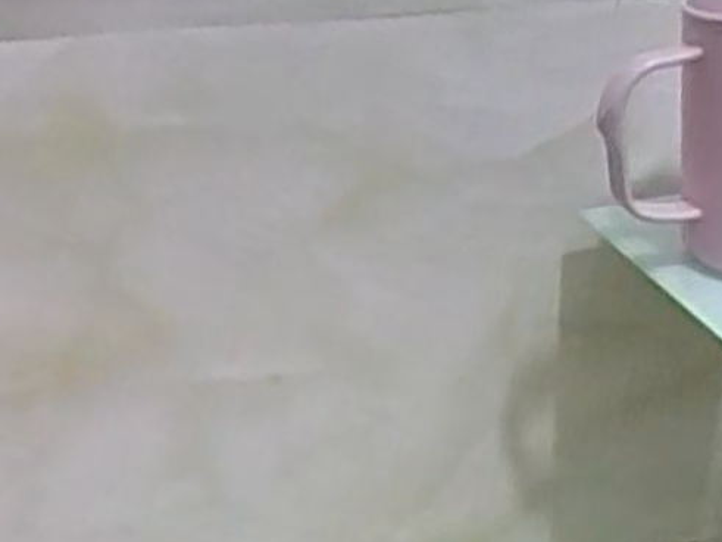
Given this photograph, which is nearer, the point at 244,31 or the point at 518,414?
the point at 244,31

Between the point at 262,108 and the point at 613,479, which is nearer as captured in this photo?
the point at 262,108

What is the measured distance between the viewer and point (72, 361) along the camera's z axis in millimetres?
505

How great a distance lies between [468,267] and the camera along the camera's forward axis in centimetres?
52.4

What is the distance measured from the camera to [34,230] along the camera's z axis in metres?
0.48

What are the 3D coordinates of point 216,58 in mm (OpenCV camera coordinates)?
(-59, -87, 468)

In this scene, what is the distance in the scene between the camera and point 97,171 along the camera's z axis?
47.6 centimetres

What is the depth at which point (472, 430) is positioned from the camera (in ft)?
1.87

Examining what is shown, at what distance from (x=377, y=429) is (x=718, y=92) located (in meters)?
0.23

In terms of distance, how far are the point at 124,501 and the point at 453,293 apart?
182 mm

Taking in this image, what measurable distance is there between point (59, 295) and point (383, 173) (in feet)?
0.49

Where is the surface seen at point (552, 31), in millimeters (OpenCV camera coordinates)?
(87, -109, 513)

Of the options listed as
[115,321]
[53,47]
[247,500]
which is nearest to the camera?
[53,47]

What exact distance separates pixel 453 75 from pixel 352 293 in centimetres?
10.8

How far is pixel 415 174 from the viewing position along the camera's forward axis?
19.92 inches

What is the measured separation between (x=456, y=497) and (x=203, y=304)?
0.570 ft

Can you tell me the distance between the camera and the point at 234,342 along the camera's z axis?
1.696ft

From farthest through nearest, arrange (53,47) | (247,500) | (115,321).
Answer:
(247,500) > (115,321) > (53,47)

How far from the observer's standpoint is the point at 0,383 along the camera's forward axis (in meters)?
0.51

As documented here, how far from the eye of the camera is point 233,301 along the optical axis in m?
0.51

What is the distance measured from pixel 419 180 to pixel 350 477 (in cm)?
15.4

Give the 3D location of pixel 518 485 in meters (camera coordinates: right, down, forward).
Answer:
(0.082, 0.111, 0.592)
